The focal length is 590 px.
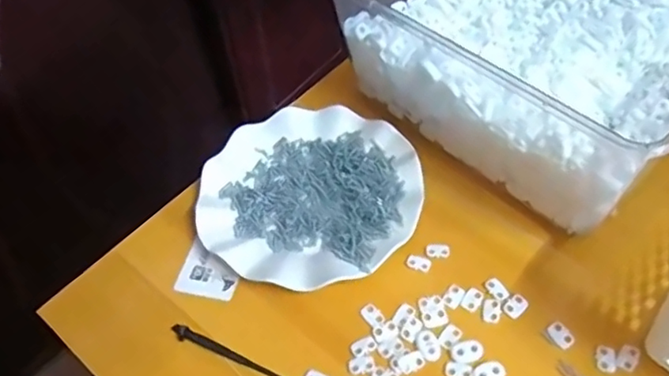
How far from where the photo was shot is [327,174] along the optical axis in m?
0.519

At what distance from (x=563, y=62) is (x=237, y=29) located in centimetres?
57.1

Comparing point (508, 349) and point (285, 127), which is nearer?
point (508, 349)

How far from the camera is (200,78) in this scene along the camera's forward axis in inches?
37.62

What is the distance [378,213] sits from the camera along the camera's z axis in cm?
48.0

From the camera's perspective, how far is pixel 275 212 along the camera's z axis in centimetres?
49.8

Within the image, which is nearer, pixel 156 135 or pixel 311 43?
pixel 156 135

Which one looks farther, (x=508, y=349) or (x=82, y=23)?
(x=82, y=23)

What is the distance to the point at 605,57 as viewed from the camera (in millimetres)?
519

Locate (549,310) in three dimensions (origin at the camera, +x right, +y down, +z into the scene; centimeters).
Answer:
(15.8, 9.1, 43.8)

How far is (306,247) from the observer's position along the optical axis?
1.581 feet

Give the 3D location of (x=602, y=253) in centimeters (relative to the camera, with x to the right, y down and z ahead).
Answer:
(20.9, 5.1, 46.2)

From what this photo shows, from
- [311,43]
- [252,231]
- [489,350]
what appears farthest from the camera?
[311,43]

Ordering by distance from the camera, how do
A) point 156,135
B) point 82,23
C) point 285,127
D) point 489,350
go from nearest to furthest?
point 489,350, point 285,127, point 82,23, point 156,135

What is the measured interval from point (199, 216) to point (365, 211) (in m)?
0.136

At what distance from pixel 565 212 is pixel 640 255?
73 mm

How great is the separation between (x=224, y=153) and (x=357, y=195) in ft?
0.412

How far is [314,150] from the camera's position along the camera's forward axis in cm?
53.8

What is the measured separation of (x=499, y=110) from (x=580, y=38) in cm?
14.2

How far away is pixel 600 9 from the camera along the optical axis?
1.829 ft

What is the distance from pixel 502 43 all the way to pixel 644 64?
0.122 meters

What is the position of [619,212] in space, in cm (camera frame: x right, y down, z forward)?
(23.0, 1.9, 48.0)

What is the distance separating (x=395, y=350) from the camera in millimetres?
425
